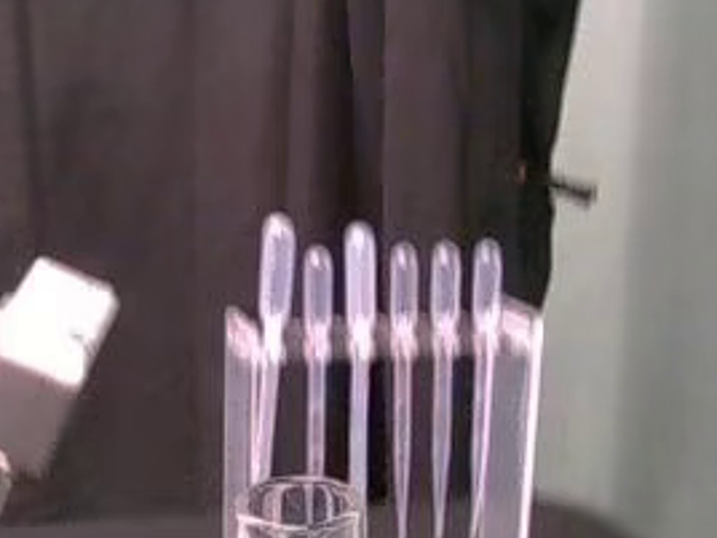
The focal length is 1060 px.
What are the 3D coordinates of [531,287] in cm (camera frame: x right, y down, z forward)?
(19.3, 2.0, 123.7)

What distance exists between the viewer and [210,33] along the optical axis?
1.11 metres

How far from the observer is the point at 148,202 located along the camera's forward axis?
1.17m

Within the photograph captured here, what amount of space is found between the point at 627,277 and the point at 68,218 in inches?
26.00

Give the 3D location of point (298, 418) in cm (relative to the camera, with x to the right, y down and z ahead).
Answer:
(-5.6, 13.4, 95.1)

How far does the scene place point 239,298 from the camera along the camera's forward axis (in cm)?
113.3

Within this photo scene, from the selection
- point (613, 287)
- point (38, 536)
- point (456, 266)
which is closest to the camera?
point (456, 266)

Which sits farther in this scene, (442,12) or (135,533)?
(442,12)

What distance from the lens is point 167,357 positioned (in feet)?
3.98

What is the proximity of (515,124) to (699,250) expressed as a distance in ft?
1.08

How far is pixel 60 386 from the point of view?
0.26 metres

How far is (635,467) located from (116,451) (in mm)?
616

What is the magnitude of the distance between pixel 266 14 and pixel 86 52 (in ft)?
0.70

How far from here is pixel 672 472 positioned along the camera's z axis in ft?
4.01

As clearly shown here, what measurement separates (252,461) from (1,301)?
0.75m

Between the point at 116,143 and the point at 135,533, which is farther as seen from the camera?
the point at 116,143

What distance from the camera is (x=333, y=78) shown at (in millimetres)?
981

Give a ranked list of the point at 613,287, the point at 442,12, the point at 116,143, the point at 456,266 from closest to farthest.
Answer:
the point at 456,266
the point at 442,12
the point at 116,143
the point at 613,287

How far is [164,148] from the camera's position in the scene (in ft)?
3.78

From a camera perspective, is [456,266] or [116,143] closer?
[456,266]

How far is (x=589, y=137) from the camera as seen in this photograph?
53.79 inches

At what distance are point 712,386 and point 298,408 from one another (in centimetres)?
46.0

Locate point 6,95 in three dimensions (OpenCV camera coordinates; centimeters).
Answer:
(-39.3, -19.5, 113.4)
